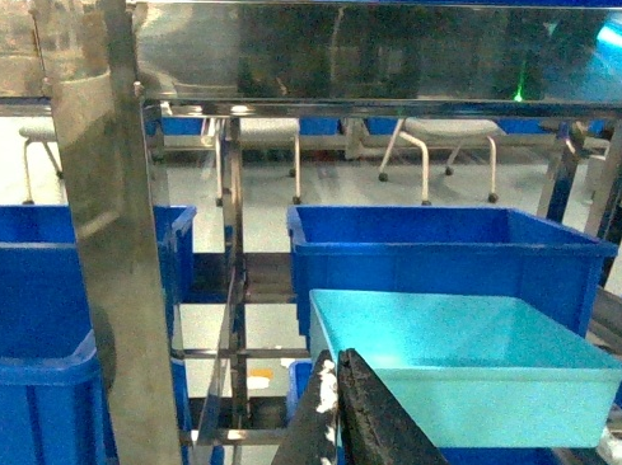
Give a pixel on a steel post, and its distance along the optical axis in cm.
<115, 268>, 23.2 centimetres
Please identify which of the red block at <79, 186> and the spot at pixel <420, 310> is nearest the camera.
The camera can't see the red block from here.
